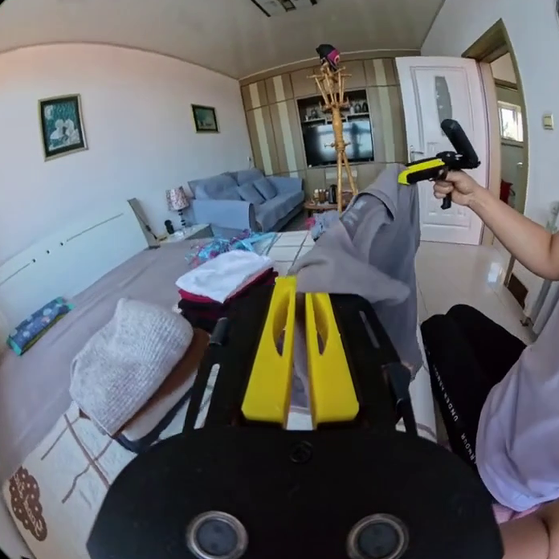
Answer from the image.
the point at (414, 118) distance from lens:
79.7in
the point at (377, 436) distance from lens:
1.9in
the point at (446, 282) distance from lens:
76.6in
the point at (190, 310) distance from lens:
35.5in
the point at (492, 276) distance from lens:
70.3in
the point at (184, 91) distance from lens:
108.1in
